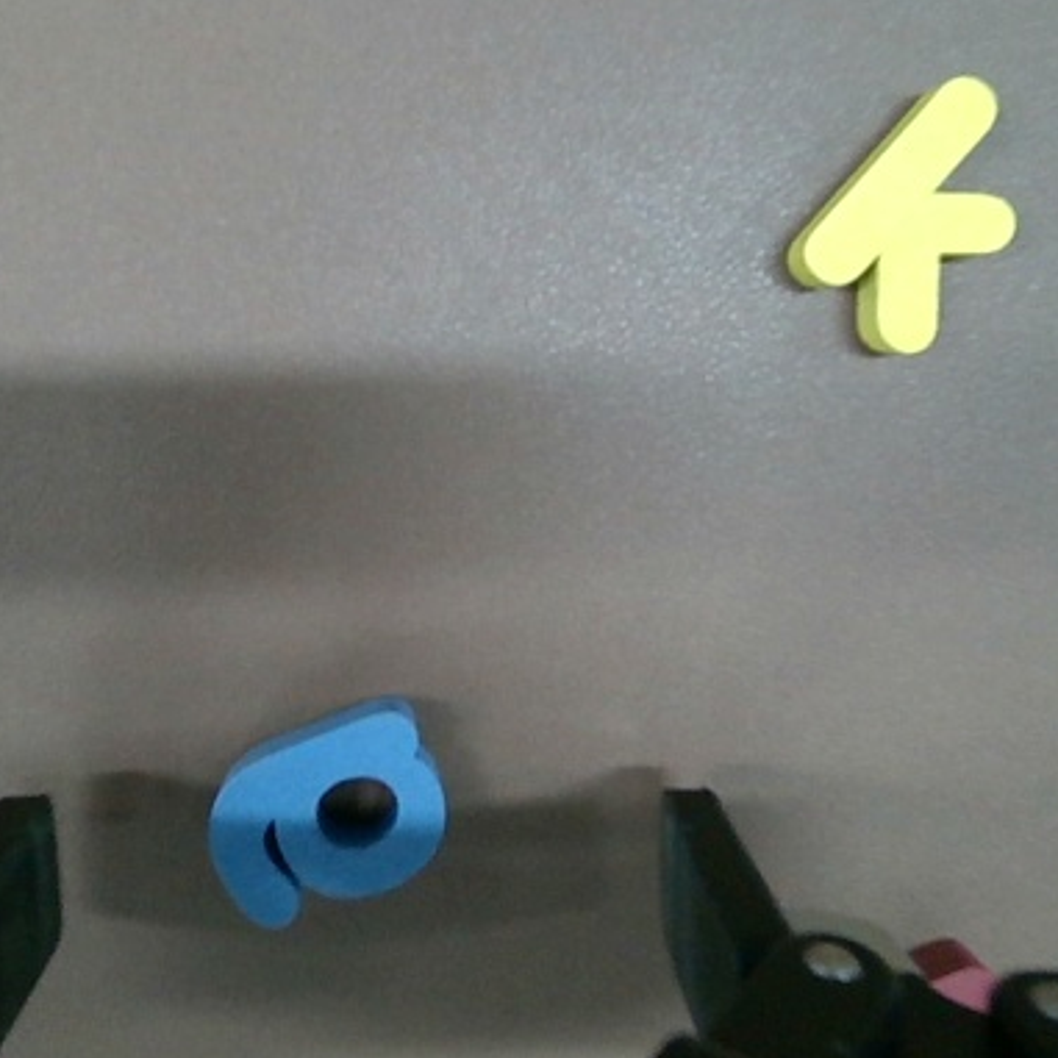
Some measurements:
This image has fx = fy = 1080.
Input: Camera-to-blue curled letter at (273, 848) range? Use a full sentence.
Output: As far as I can tell, the blue curled letter at (273, 848) is 14.5cm from the camera.
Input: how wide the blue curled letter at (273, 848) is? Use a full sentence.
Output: For the blue curled letter at (273, 848), the width is 3.2cm.
